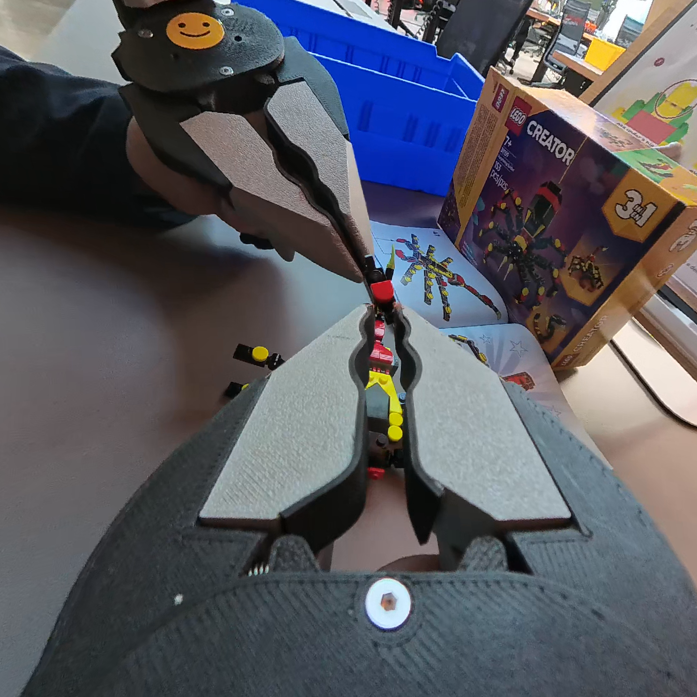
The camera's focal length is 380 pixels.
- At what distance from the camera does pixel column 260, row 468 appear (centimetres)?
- 7.5 centimetres or so.
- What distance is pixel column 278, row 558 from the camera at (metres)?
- Close to 0.060 metres.
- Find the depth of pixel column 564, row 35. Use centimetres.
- 393.2 centimetres or so.
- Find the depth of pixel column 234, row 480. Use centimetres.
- The camera is 7.3 centimetres from pixel column 234, row 480.
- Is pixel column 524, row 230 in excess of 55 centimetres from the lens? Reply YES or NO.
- NO
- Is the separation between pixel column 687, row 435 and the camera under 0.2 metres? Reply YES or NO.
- NO
